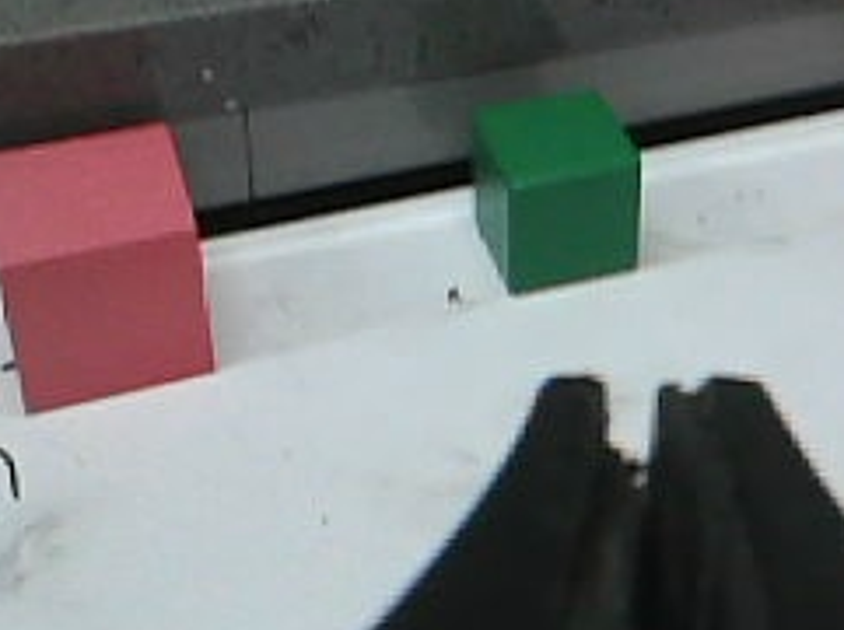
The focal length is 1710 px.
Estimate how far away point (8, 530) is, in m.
0.51
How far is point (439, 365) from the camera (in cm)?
57.3
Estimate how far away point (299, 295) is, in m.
0.60
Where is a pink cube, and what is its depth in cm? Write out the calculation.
Location: (96, 250)
Edges: (74, 140), (124, 391)
Size in the image = √((124 - 74)² + (391 - 140)²) = 256 px
Actual size ≈ 8.3 cm
Depth = focal length × actual size / size in the image = 1710 × 8.3 / 256 = 55.4 cm
